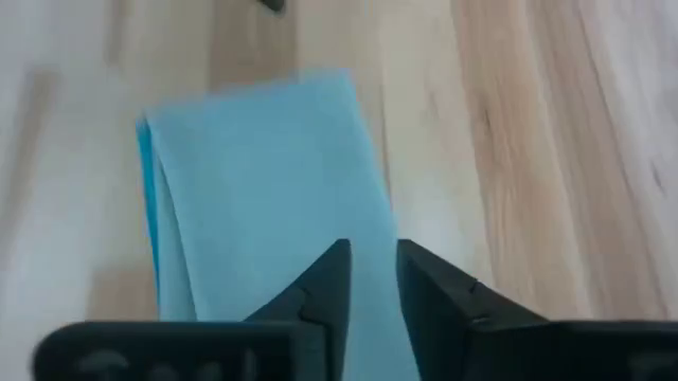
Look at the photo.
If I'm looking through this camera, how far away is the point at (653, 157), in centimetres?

I'd estimate 17.7 cm.

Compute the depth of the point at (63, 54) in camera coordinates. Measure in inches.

The camera is 6.8 in from the point at (63, 54).

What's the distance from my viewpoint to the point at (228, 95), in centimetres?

Around 17.2 cm.

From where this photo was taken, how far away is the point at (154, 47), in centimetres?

17.7 cm, roughly.

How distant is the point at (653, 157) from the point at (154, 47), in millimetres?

265 mm or so.

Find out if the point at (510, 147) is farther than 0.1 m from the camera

Yes

